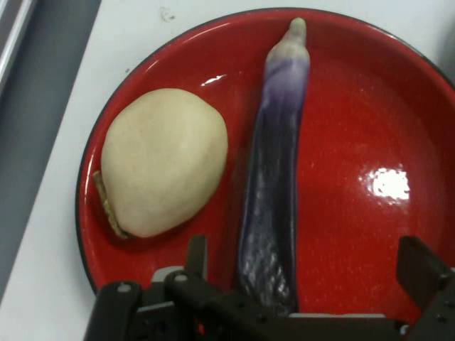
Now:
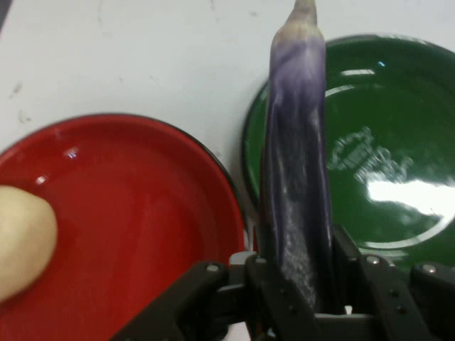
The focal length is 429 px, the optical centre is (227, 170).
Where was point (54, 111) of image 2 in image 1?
[203, 11]
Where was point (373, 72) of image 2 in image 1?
out of view
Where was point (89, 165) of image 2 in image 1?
[251, 76]
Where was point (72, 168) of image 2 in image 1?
[230, 77]
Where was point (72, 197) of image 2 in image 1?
[231, 112]
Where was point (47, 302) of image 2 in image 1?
[210, 232]
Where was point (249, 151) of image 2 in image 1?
out of view
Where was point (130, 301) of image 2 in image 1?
[311, 239]
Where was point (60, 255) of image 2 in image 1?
[221, 179]
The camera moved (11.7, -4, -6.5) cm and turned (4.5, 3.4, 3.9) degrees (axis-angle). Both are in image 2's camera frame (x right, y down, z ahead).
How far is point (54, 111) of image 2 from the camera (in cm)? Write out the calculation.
Match in image 1: (203, 11)
Lens distortion: small
With the camera's turn undone = (203, 11) rotated by (-4.5, -3.4, -3.9) degrees = (169, 50)
Disparity in x = 169 − 54 = 115 px
Pixels from centre = 169 − 227 = -58 px
Depth = (focal length × move right − pixels from centre × move ahead) / disparity = (429 × 11.7 − (-58) × (-6.5)) / 115 = (5019.3 − 377) / 115 = 4642.3 / 115 = 40.4 cm
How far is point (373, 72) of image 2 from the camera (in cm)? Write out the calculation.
Match in image 1: out of view, so can't triangulate
Estimated depth ≈ 39.2 cm
